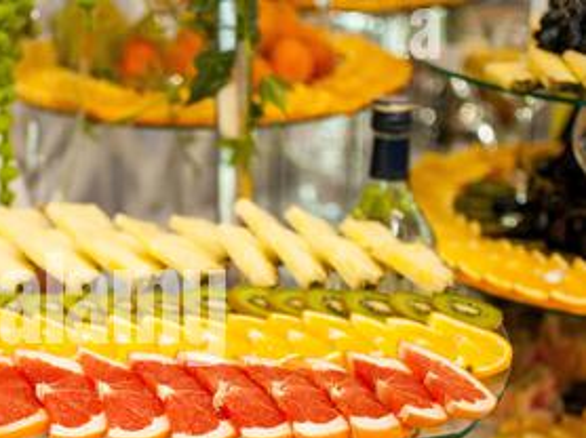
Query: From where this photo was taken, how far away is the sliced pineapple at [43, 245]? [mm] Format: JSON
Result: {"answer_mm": 1283}
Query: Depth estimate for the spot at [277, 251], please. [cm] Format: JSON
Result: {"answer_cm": 128.4}
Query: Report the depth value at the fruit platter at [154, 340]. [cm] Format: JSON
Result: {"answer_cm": 119.0}
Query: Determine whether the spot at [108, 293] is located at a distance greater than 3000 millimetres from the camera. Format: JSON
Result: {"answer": false}
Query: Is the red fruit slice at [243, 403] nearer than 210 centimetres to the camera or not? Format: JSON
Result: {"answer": true}
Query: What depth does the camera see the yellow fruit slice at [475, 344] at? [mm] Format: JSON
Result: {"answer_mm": 1195}
